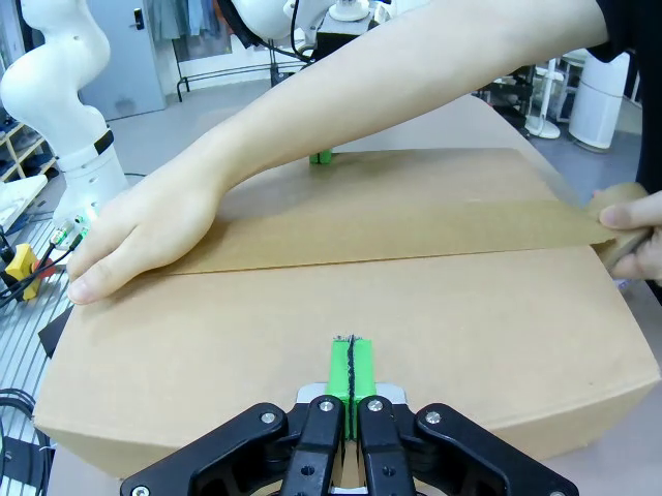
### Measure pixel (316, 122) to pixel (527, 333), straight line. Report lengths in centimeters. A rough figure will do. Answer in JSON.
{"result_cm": 17}

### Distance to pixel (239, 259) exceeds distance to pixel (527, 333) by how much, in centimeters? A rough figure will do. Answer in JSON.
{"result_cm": 5}

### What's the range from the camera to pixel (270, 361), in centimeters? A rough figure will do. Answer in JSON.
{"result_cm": 17}

